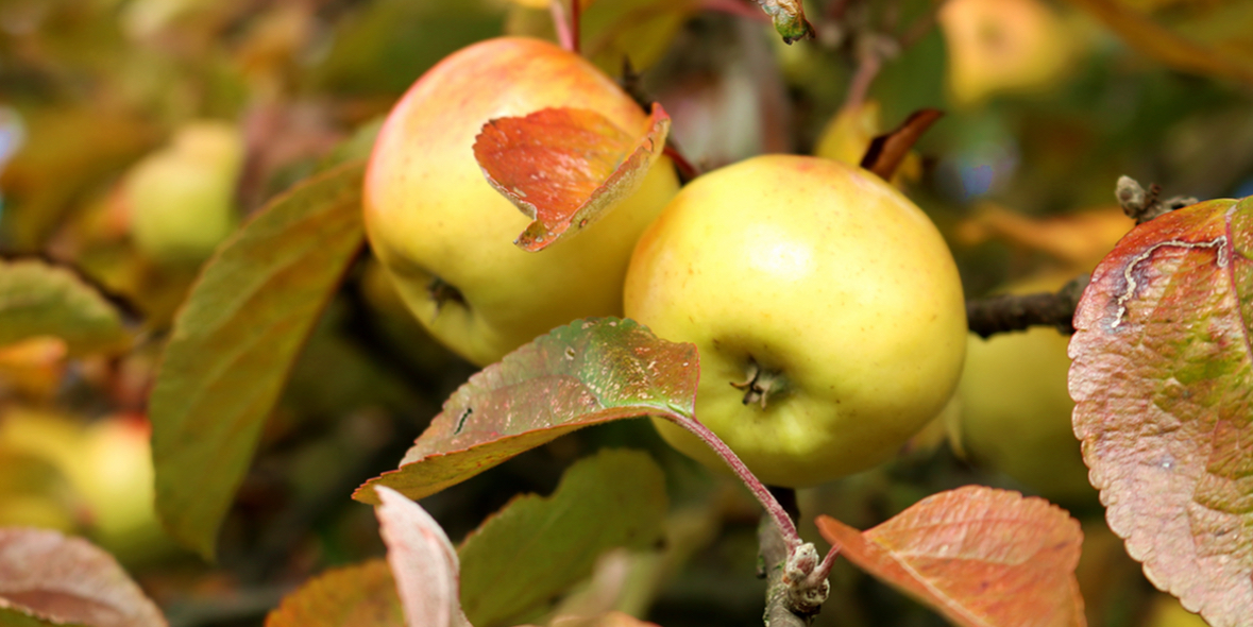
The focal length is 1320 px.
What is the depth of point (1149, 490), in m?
0.231
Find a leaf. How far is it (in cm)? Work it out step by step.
Location: (243, 346)
Endpoints: (165, 520), (334, 169)
Span in pixels = sqrt((334 - 165)^2 + (520 - 169)^2) = 390 px
Actual span ≈ 9.5 cm
Depth = focal length * actual span / span in pixels = 1320 * 9.5 / 390 = 32.2 cm
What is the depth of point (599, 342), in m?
0.248
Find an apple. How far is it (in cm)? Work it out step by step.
Location: (803, 314)
Endpoints: (688, 186), (911, 434)
Span in pixels = sqrt((911 - 688)^2 + (434 - 186)^2) = 334 px
Actual span ≈ 6.4 cm
Depth = focal length * actual span / span in pixels = 1320 * 6.4 / 334 = 25.3 cm
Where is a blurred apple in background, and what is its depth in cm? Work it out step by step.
Location: (187, 193)
Endpoints: (153, 258), (223, 122)
Span in pixels = sqrt((223 - 153)^2 + (258 - 122)^2) = 153 px
Actual span ≈ 5.6 cm
Depth = focal length * actual span / span in pixels = 1320 * 5.6 / 153 = 48.3 cm
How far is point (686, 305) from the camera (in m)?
0.254
